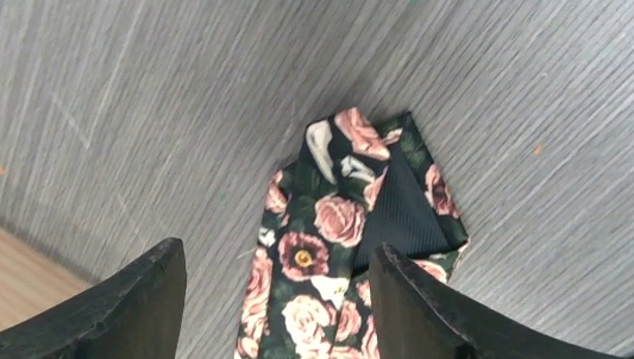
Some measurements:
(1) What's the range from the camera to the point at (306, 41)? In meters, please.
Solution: Roughly 0.180 meters.
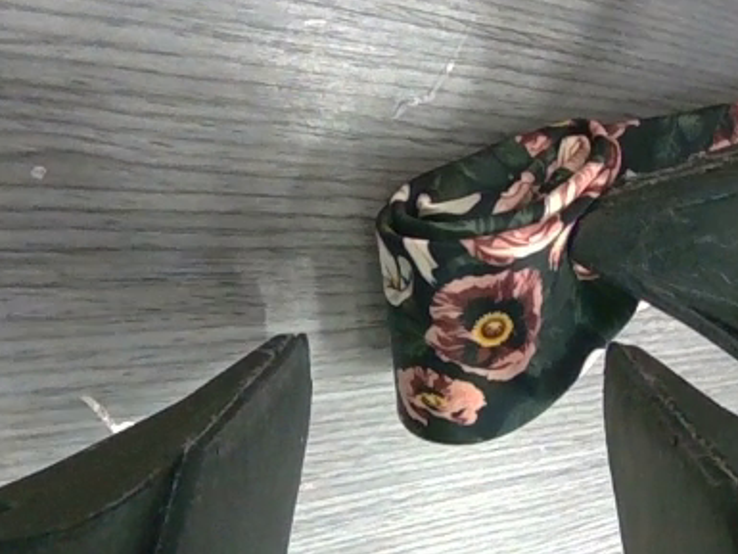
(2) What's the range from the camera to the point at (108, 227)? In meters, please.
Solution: Roughly 0.136 meters.
